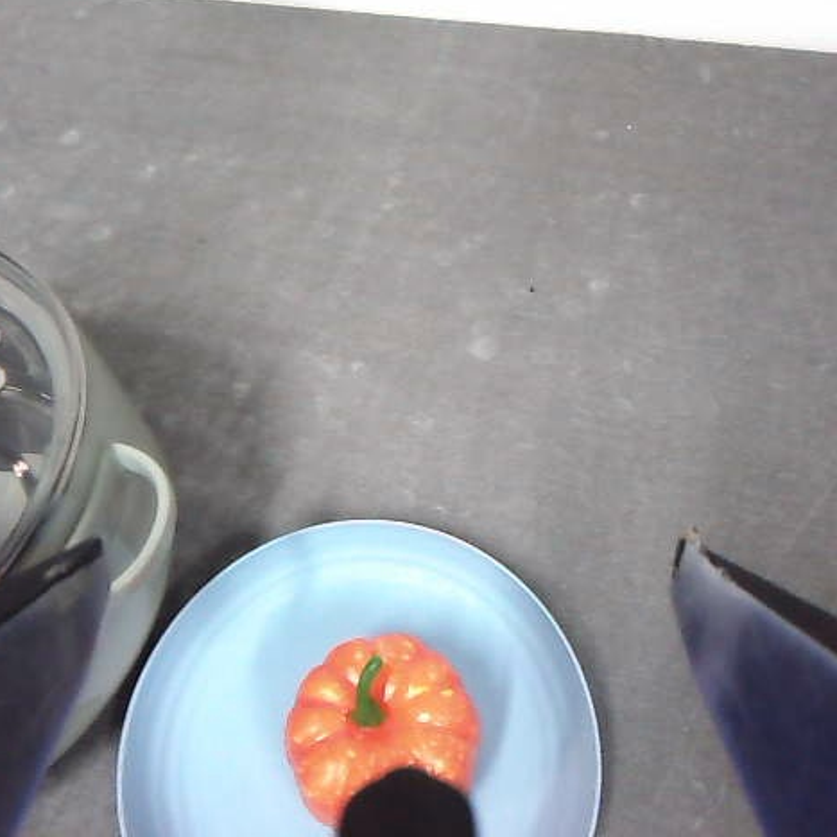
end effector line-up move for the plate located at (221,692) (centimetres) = left 7.8; down 18.4
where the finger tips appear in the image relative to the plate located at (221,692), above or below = above
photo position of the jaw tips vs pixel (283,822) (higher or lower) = higher
